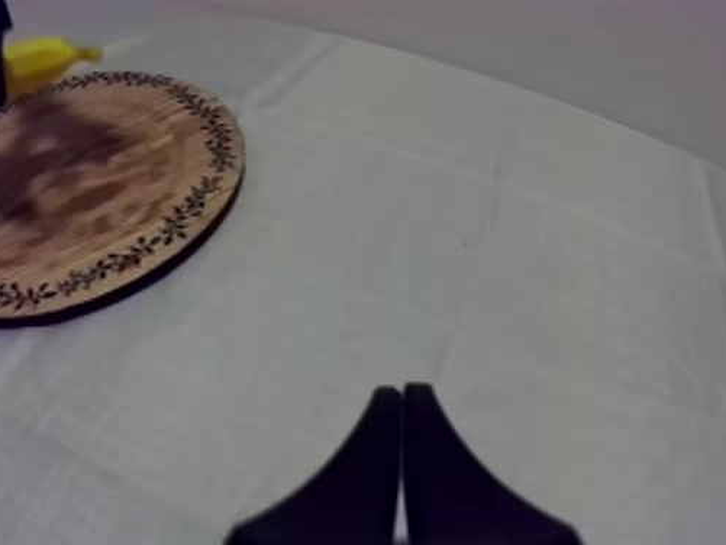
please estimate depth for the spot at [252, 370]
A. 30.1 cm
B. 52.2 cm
A
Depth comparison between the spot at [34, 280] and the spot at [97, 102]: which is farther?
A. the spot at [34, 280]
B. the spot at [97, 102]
B
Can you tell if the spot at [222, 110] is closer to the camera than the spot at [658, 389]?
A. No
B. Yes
A
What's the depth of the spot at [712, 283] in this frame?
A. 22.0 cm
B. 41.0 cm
B
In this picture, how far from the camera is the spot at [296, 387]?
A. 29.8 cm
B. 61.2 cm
A
